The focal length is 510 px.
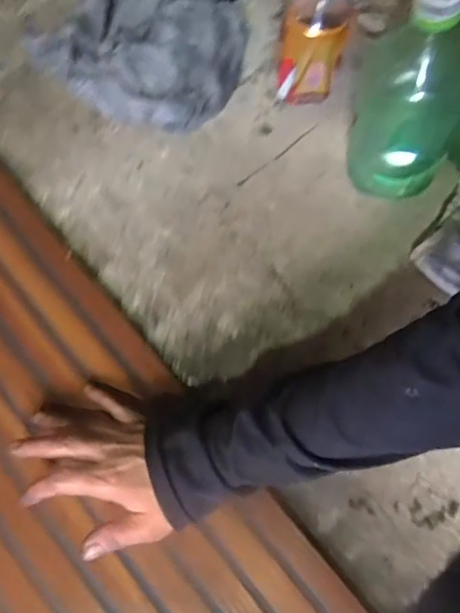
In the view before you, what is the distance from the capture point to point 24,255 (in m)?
0.47

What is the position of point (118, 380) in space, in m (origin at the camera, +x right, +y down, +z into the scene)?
(-0.098, 0.064, 0.433)

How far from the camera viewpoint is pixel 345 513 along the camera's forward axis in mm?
425

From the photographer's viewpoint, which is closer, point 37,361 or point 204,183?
point 37,361

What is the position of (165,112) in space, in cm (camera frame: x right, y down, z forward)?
(-6.4, -18.8, 50.3)

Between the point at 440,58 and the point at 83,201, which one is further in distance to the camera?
the point at 83,201

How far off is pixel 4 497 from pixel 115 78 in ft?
1.31

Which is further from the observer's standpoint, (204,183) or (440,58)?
(204,183)

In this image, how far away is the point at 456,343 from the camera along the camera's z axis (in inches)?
12.28

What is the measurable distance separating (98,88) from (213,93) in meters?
0.11

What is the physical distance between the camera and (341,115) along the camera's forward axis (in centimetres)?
53.5

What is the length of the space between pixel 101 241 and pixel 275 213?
0.17 meters

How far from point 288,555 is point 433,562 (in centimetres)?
12.0

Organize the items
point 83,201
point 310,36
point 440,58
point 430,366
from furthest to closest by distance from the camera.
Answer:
1. point 83,201
2. point 310,36
3. point 440,58
4. point 430,366

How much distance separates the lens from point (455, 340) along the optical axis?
312 millimetres

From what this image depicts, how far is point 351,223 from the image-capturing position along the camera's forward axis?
502mm

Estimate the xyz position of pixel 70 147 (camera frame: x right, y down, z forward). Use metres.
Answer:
(-0.161, -0.159, 0.512)

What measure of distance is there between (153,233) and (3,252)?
141 millimetres

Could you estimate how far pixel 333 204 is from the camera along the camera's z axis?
20.08 inches

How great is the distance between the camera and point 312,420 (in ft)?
1.12

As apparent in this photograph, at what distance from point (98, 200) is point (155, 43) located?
0.553 feet

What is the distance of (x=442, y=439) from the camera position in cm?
33.0

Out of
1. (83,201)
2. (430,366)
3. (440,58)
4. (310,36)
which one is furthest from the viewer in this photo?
(83,201)
